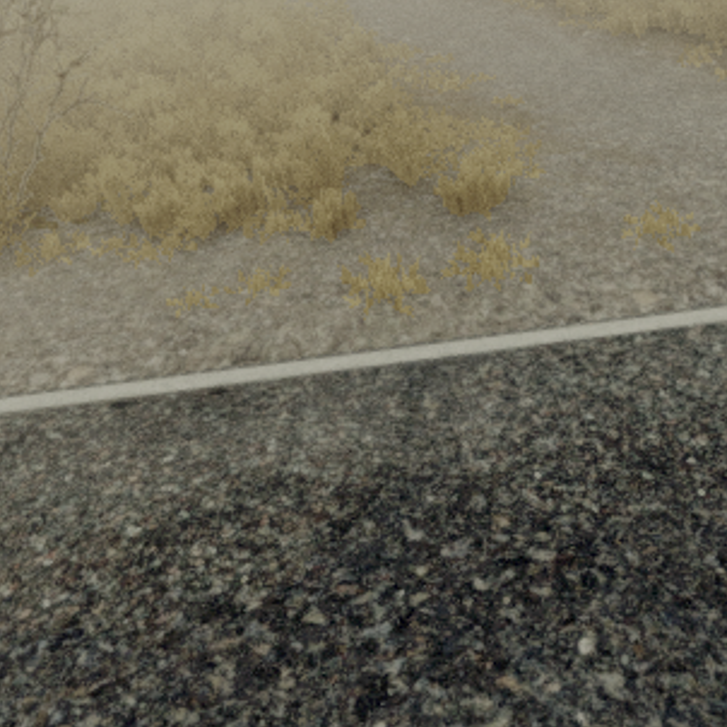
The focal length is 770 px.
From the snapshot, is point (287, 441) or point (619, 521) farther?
point (287, 441)

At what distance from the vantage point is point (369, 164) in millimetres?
7909

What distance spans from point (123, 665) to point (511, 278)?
3.59 m

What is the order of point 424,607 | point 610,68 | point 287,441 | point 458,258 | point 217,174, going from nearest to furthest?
point 424,607
point 287,441
point 458,258
point 217,174
point 610,68

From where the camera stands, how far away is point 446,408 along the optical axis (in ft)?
14.9

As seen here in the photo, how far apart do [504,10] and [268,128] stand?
21.5 feet

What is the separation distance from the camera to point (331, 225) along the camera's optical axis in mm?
6524

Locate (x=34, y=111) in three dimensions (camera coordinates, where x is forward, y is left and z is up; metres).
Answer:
(9.83, 4.21, 3.28)

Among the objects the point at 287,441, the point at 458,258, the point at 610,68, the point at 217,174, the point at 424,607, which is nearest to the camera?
the point at 424,607

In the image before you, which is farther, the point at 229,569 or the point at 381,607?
the point at 229,569

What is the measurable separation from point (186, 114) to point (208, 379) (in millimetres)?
4750

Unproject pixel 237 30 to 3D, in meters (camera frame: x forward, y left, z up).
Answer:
(12.41, 2.14, 5.66)

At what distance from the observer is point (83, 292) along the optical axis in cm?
642

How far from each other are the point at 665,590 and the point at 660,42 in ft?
32.0

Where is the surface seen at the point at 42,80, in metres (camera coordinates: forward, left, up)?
(10.47, 4.43, 3.95)

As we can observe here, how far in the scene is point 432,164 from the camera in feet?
23.3

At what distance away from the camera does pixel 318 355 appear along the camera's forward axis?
17.4ft

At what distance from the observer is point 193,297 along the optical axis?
19.8 feet

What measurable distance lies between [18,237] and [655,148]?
6.11 metres

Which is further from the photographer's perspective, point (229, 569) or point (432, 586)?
point (229, 569)

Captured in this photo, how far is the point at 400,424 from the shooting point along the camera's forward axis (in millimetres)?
4466

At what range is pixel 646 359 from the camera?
15.2 ft

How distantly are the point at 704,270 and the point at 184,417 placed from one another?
383 centimetres
